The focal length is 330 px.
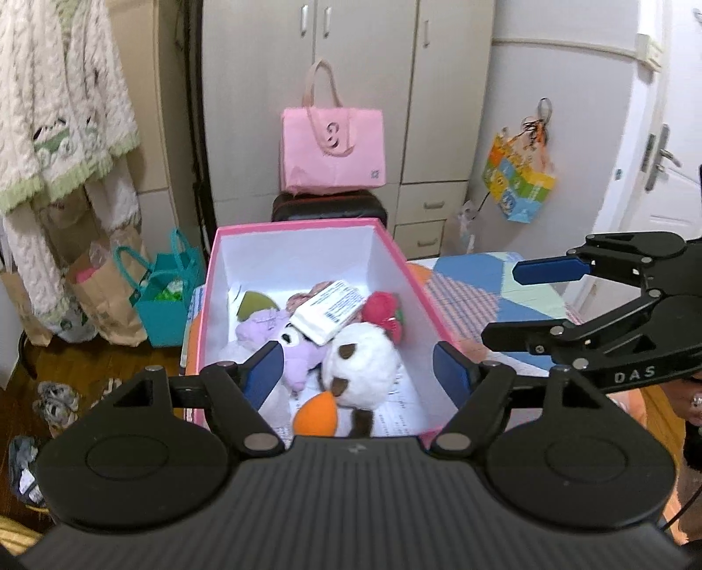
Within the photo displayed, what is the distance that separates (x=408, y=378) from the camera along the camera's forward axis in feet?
1.149

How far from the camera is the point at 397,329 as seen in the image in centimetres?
34.9

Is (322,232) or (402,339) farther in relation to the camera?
(322,232)

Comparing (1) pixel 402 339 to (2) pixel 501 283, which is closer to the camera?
(1) pixel 402 339

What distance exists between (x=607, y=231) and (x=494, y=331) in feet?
3.058

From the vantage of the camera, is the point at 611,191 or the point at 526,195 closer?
the point at 611,191

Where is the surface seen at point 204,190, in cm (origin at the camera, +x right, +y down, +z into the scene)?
(-53.7, -28.6, 106.4)

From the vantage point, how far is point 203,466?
0.160 feet

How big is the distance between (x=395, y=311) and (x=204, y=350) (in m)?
0.205

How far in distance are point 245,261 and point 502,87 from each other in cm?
118.8

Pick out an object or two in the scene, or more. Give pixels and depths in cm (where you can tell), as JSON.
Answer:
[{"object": "pink bag", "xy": [334, 153], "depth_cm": 95.3}, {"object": "orange beak", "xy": [316, 416], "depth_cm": 26.5}, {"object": "purple plush", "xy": [290, 347]}, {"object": "pink box", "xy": [413, 280], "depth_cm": 33.0}, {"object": "red strawberry plush", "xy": [382, 311], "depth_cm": 35.0}, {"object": "white wipes pack", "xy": [329, 311], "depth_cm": 32.1}]

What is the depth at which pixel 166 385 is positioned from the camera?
0.078m

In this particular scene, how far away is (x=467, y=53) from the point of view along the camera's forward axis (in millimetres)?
986

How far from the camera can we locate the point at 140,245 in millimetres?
988

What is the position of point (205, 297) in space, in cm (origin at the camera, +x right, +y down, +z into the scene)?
(-13.7, 2.5, 28.0)

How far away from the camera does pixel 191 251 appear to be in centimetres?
99.0

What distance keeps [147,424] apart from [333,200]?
0.985 m

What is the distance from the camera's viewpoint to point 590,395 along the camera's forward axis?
0.221ft
